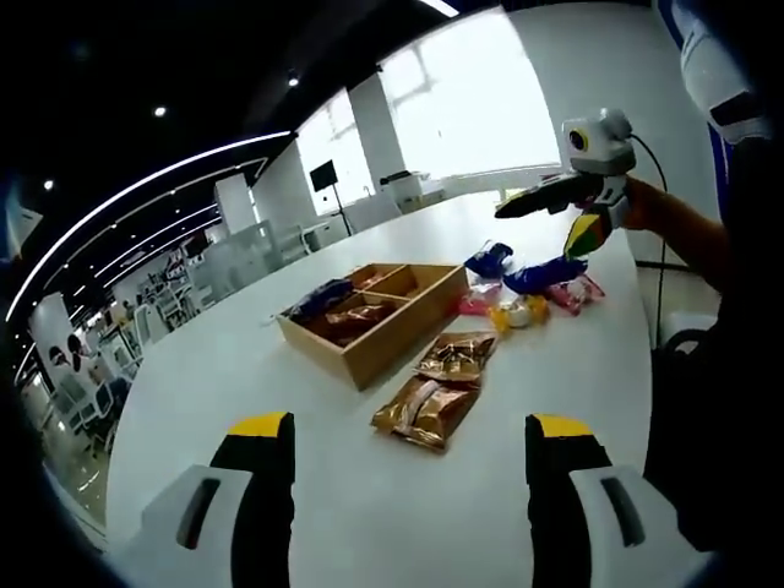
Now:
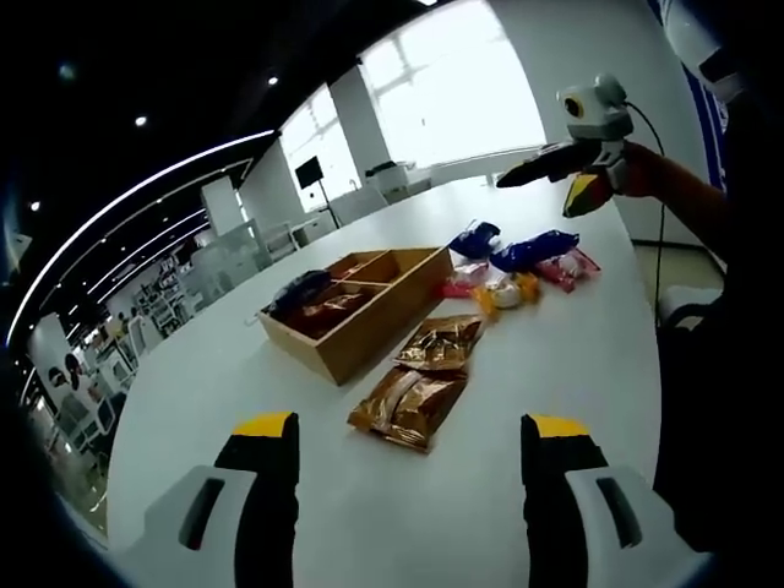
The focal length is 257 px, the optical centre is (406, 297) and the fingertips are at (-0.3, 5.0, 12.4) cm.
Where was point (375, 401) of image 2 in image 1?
[397, 406]
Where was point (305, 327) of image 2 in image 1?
[329, 334]
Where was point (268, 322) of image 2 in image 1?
[288, 325]
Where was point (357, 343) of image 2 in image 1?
[377, 352]
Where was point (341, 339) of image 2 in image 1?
[364, 348]
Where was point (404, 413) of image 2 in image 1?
[425, 418]
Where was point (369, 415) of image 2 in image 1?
[391, 419]
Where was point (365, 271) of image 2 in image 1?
[384, 283]
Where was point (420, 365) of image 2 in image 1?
[438, 375]
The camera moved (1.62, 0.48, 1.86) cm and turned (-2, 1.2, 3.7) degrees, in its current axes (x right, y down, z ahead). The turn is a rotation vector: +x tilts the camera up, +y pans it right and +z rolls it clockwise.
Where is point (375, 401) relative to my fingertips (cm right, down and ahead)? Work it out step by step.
Same point in image 1: (397, 406)
Lens distortion: too large to triangulate
Estimated depth ≈ 16.9 cm
Right of the camera ≈ -2.1 cm
Down from the camera ≈ 7.2 cm
From the fingertips = (right, down, depth) − fingertips = (-2.1, 7.2, 16.9) − (-0.3, 5.0, 12.4) = (-1.8, 2.2, 4.5) cm
If I closed now, would that point be between the fingertips? no
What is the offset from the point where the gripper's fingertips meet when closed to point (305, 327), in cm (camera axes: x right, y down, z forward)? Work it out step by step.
Same point in image 1: (329, 334)
Lens distortion: too large to triangulate
Estimated depth ≈ 27.7 cm
Right of the camera ≈ -11.5 cm
Down from the camera ≈ 3.4 cm
From the fingertips = (right, down, depth) − fingertips = (-11.5, 3.4, 27.7) − (-0.3, 5.0, 12.4) = (-11.2, -1.6, 15.3) cm
If I closed now, would that point be between the fingertips? no
